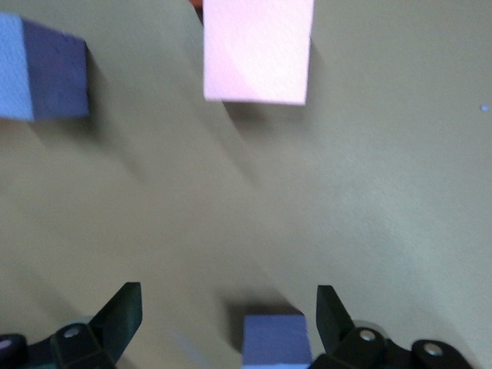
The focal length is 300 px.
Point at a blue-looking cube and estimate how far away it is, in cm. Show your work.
Position in the image: (43, 68)
Opposite edges: (44, 27), (44, 118)
Span in pixels = 118 - 27 = 91 px
True span ≈ 5.8 cm
Distance = focal length × true span / span in pixels = 300 × 5.8 / 91 = 19.1 cm
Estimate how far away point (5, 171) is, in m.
0.27
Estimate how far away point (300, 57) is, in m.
0.17
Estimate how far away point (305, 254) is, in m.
0.27
